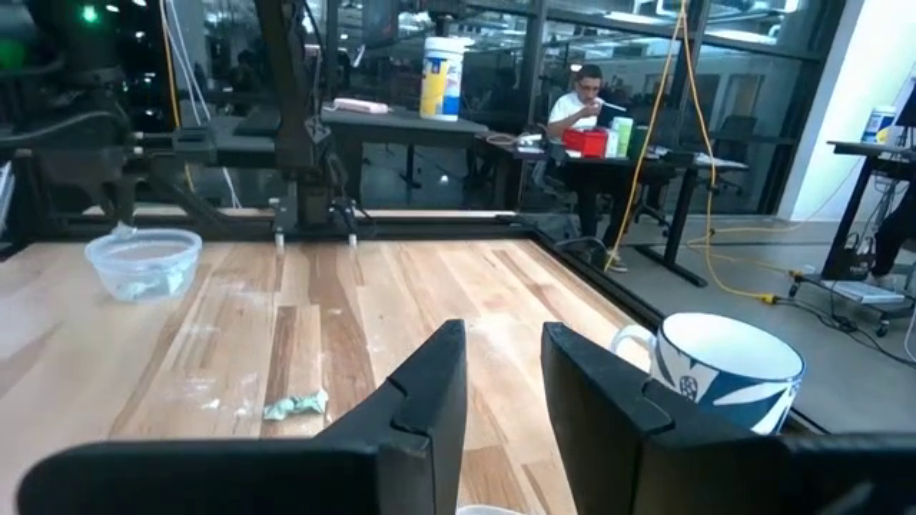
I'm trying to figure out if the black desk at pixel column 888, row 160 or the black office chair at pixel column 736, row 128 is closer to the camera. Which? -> the black desk
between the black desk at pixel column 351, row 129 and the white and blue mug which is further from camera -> the black desk
